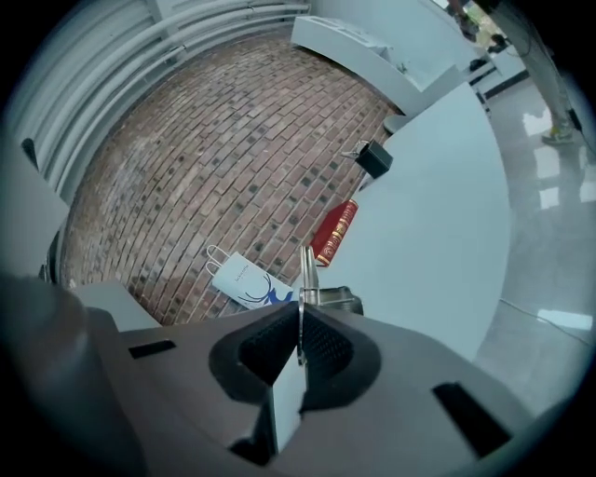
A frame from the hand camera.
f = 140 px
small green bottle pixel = Not found.
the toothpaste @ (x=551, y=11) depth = Not in frame.
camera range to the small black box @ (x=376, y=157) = 44 cm.
